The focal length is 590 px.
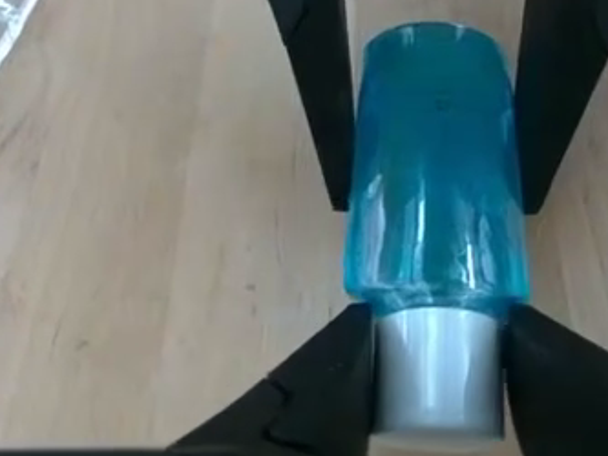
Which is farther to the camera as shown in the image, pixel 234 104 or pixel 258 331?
pixel 234 104

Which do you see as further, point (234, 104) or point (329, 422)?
point (234, 104)

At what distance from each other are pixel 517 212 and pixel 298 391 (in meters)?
0.054

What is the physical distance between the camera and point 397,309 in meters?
0.096

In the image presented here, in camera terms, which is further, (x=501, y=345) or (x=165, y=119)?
(x=165, y=119)

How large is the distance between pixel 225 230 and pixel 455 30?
75 millimetres

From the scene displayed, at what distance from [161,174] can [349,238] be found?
7.7cm

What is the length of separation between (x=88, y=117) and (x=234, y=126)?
0.156 feet

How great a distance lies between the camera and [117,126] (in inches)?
7.07

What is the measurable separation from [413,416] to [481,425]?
11 mm

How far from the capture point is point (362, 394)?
0.086m

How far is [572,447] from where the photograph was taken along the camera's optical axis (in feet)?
0.237

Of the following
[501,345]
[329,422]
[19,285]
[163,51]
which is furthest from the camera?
[163,51]

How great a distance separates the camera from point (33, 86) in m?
0.196

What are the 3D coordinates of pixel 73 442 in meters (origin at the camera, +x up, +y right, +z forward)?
(-0.048, -0.051, 0.139)

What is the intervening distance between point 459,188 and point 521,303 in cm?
2.2

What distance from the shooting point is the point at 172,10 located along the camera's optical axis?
0.197 m

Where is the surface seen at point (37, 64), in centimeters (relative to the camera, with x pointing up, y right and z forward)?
(5.3, -8.5, 20.1)

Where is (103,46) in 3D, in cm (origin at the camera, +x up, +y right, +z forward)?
(5.8, -6.3, 19.7)

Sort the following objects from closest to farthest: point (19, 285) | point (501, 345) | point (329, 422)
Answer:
point (329, 422) < point (501, 345) < point (19, 285)

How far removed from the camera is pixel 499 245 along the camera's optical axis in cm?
9.6

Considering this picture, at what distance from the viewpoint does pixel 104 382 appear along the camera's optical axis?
144 millimetres

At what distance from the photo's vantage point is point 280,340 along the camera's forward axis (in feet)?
0.448
